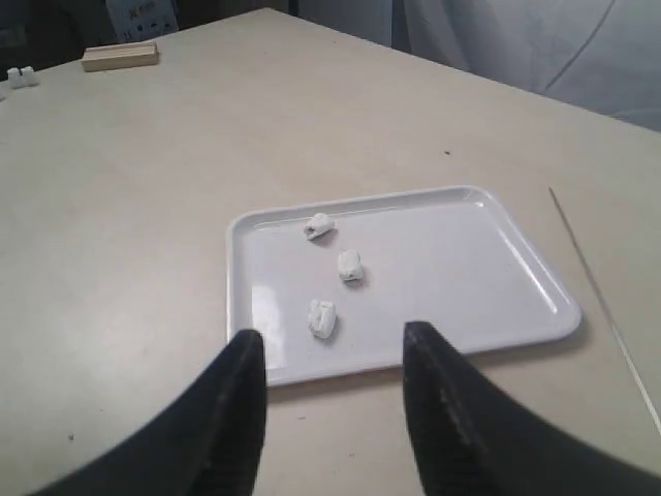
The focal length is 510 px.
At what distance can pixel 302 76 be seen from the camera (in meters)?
0.753

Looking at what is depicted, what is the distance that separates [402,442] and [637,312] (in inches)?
8.30

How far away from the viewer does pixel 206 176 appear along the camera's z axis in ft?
1.820

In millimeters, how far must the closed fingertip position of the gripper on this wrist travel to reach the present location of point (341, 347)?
247

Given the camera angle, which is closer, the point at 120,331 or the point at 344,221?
the point at 120,331

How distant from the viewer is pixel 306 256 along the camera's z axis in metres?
0.441

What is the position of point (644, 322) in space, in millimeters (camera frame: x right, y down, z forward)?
(230, 70, 375)

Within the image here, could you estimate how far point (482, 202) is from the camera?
1.606ft

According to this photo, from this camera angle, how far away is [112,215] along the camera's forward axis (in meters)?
0.506

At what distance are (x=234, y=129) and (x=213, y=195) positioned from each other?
14.0 centimetres

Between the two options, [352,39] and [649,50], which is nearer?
[649,50]

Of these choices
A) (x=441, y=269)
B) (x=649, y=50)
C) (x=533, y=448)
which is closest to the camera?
(x=533, y=448)

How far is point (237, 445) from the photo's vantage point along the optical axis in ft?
0.287

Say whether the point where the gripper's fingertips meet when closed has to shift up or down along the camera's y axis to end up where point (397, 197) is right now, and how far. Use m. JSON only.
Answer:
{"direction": "up", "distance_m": 0.062}

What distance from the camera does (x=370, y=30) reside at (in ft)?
4.154

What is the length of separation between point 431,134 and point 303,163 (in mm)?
160

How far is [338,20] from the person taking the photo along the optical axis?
53.07 inches

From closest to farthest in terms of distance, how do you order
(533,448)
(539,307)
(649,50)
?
(533,448) < (539,307) < (649,50)

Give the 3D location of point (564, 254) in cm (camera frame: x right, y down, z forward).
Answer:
(20.0, 2.4, 43.6)

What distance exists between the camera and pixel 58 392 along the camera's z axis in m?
0.350

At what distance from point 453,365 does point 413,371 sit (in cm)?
1.4

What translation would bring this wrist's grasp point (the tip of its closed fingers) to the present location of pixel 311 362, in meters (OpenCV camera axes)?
(-0.014, 0.059, 0.231)

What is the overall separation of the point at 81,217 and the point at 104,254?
70mm

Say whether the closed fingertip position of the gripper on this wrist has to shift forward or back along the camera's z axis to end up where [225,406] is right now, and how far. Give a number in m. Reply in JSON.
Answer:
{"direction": "back", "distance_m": 0.037}

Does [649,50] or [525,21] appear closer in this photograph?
[649,50]

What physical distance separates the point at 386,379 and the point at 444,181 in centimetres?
25.1

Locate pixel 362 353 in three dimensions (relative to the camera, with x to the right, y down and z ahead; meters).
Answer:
(0.023, 0.089, 0.356)
